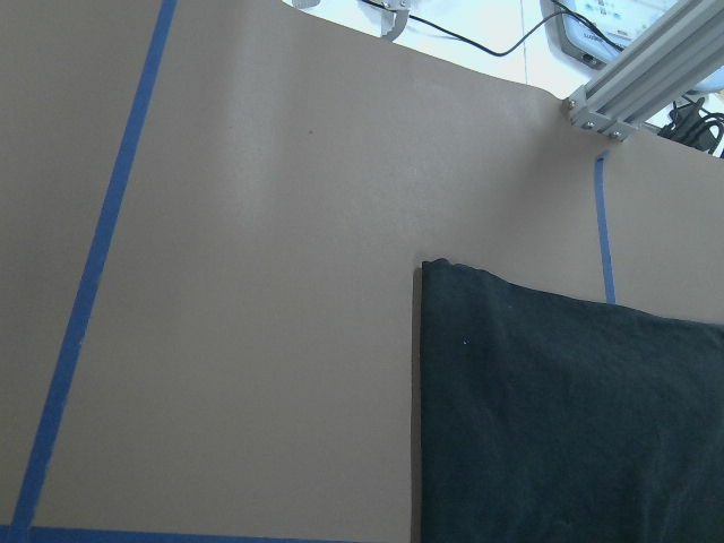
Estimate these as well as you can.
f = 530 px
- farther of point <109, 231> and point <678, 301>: point <678, 301>
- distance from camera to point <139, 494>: 28.8 centimeters
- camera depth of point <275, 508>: 30.9 centimeters
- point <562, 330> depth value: 42.1 centimeters
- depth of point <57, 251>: 31.4 centimeters
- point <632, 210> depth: 50.3 centimeters
